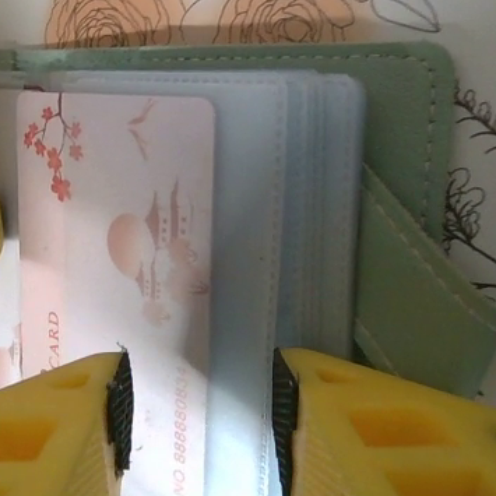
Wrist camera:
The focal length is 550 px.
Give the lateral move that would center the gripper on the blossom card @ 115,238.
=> left by 1.7 centimetres
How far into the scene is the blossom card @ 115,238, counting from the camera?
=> 10.8 centimetres
